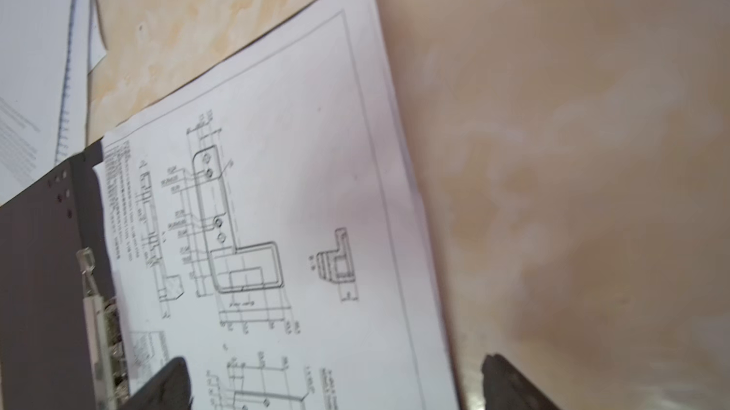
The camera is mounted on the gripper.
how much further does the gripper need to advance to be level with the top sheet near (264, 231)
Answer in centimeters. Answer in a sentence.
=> In the pointing direction, the distance still to close between the jaws and the top sheet near (264, 231) is 7.1 cm.
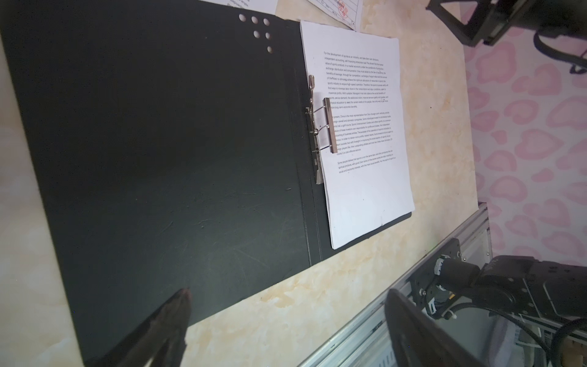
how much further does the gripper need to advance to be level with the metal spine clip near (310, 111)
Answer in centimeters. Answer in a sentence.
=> In the pointing direction, the distance still to close between the jaws and the metal spine clip near (310, 111) is 22.5 cm.
